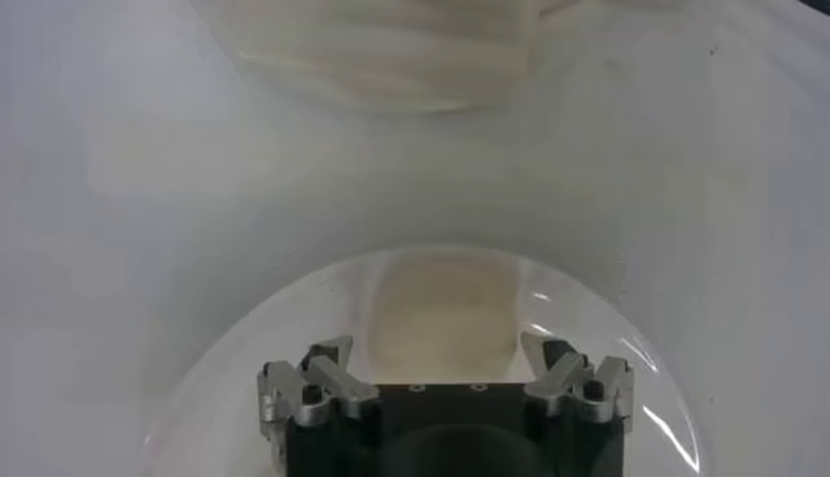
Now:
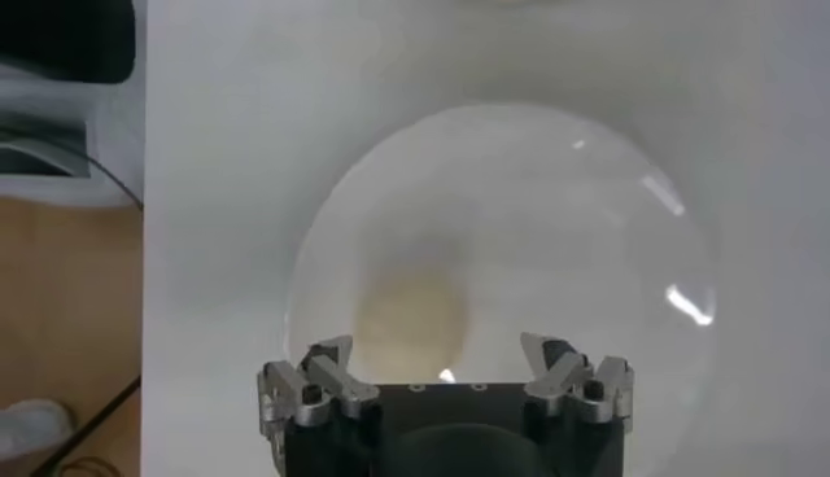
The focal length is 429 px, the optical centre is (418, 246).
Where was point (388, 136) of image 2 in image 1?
[282, 275]
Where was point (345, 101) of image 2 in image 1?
[225, 230]
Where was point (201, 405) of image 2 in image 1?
out of view
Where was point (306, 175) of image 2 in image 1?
[170, 329]
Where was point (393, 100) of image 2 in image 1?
[290, 227]
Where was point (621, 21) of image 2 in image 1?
[584, 123]
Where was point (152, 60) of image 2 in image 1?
out of view
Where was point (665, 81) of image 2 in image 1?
[641, 195]
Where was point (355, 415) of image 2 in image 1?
on the gripper
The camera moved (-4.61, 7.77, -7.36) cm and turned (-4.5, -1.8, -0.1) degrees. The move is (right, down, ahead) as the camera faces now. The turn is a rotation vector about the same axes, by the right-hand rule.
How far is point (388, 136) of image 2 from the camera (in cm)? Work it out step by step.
Same point in image 1: (282, 275)
Lens distortion: small
Corrected for the turn = (282, 275) rotated by (4.5, 1.8, 0.1) degrees = (297, 241)
Parallax in y = 241 - 136 = 105 px
Pixels from centre = 241 - 246 = -5 px
Depth = (focal length * move down - pixels from centre * move ahead) / parallax = (429 * 7.77 - (-5) * (-7.36)) / 105 = (3333.33 - 36.8) / 105 = 3296.53 / 105 = 31.4 cm
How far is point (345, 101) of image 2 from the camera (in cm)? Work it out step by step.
Same point in image 1: (225, 230)
Lens distortion: small
Corrected for the turn = (225, 230) rotated by (4.5, 1.8, 0.1) degrees = (240, 196)
Parallax in x = 240 - 345 = -105 px
Pixels from centre = 240 - 418 = -178 px
Depth = (focal length * move right - pixels from centre * move ahead) / parallax = (429 * (-4.61) - (-178) * (-7.36)) / (-105) = (-1977.69 - 1310.08) / (-105) = -3287.77 / (-105) = 31.3 cm
